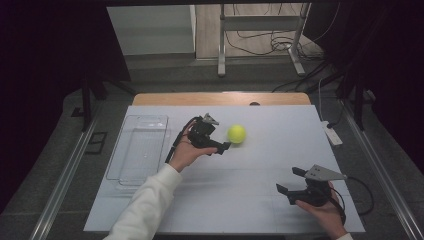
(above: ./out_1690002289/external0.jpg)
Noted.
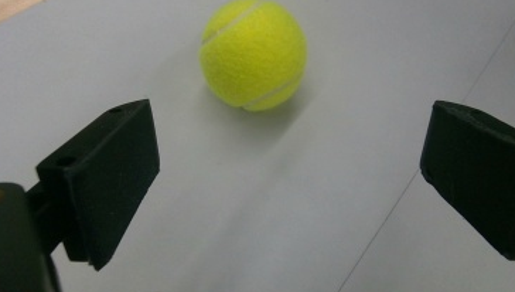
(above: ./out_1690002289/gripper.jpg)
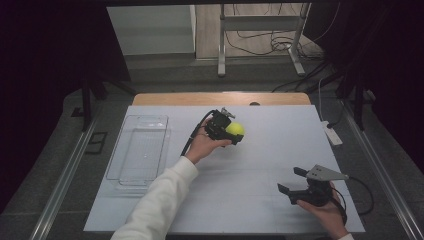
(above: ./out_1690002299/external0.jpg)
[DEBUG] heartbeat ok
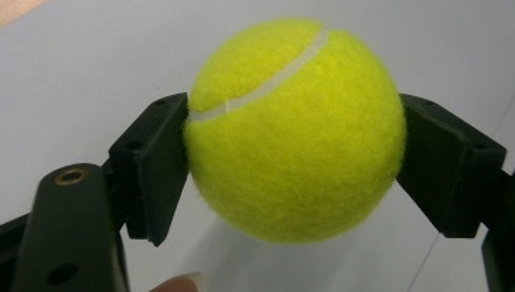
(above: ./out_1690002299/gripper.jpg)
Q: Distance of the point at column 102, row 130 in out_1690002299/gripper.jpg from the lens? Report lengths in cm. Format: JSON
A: {"estimate_cm": 18.7}
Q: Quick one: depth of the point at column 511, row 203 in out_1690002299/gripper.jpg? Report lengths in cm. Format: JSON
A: {"estimate_cm": 6.5}
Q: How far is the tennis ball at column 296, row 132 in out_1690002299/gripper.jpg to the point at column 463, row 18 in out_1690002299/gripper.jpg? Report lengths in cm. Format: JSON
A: {"estimate_cm": 26.0}
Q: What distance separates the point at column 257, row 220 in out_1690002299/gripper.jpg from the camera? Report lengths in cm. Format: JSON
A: {"estimate_cm": 7.2}
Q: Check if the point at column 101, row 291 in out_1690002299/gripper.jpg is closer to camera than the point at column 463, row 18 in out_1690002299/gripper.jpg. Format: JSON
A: {"estimate": true}
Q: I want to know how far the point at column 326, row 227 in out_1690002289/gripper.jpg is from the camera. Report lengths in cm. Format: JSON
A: {"estimate_cm": 18.3}
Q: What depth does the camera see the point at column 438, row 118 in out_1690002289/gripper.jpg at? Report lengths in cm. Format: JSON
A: {"estimate_cm": 8.5}
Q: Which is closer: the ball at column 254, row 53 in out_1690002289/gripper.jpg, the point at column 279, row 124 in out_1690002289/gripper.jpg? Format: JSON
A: {"estimate": "ball at column 254, row 53 in out_1690002289/gripper.jpg"}
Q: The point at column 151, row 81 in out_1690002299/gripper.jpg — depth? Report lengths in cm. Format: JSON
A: {"estimate_cm": 20.1}
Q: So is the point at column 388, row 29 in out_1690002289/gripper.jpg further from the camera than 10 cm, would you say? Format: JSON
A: {"estimate": true}
